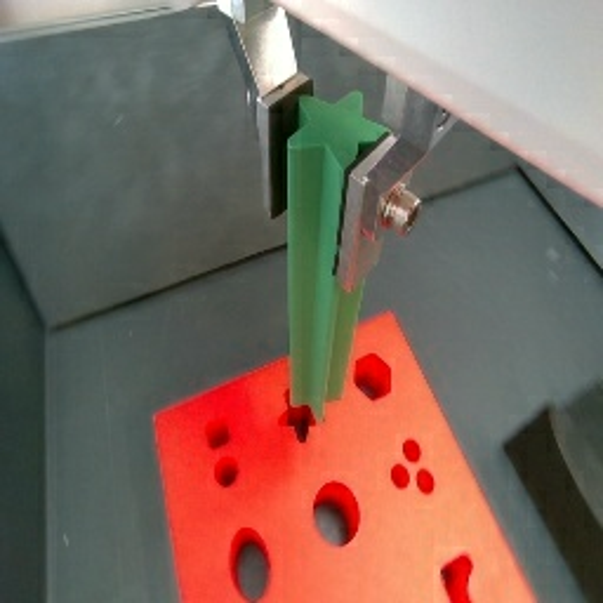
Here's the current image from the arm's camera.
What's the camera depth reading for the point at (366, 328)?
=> Roughly 35.2 centimeters
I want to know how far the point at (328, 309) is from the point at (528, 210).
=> Roughly 48.4 centimeters
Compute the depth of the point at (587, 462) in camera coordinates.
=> Roughly 34.7 centimeters
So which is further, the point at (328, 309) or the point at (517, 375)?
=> The point at (517, 375)
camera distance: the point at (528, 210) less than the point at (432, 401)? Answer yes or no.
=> No
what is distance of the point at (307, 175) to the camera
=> Roughly 12.6 centimeters
